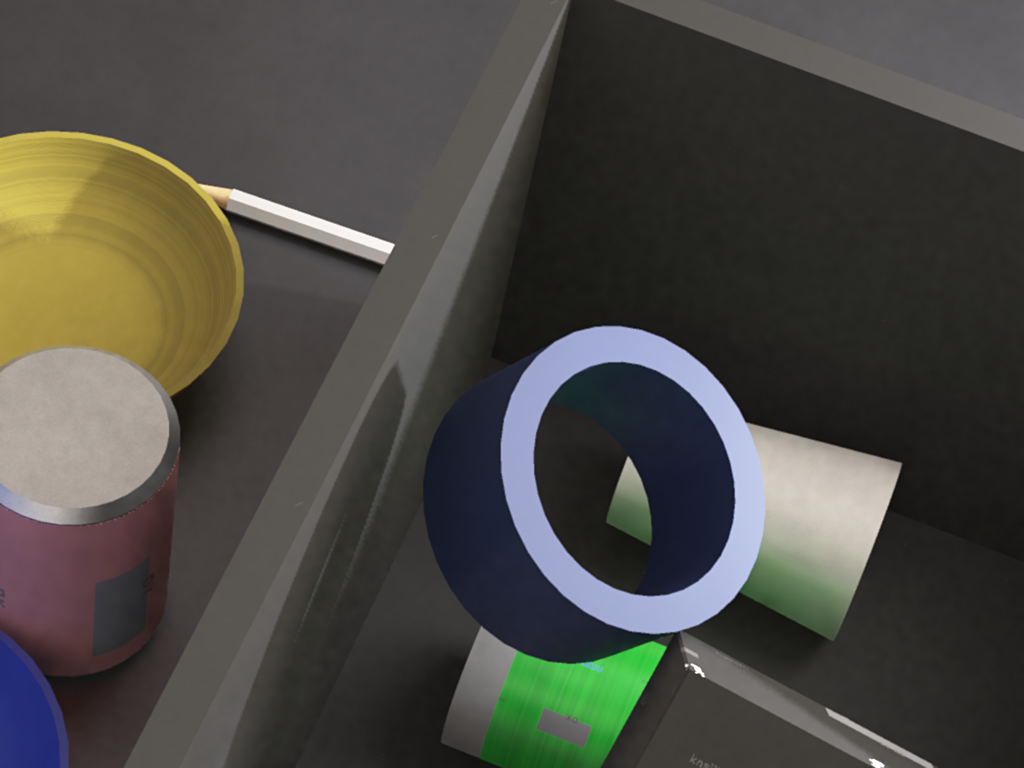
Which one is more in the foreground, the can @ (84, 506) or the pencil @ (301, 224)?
the can

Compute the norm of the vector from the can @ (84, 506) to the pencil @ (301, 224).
242 millimetres

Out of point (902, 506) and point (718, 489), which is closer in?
point (718, 489)

